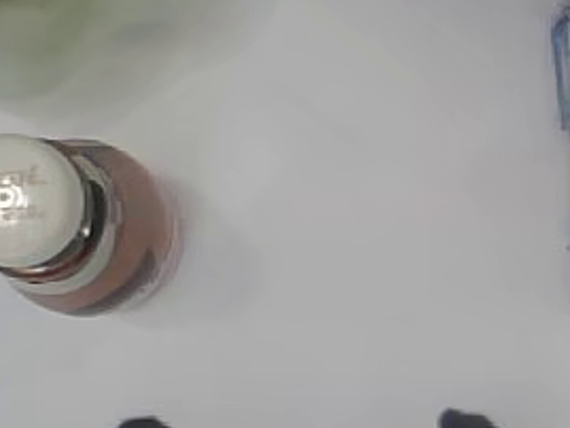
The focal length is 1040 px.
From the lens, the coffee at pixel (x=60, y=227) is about 25.4 cm away.
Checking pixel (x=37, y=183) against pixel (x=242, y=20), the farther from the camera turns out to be pixel (x=242, y=20).
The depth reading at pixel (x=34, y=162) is 24.9 cm.
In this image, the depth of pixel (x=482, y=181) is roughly 41.6 cm.
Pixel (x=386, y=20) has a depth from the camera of 42.1 cm.
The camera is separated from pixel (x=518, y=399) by 40.9 cm.
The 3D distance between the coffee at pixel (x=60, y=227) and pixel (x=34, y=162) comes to 1.7 cm.
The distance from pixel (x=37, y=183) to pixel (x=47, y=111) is 17.5 cm.
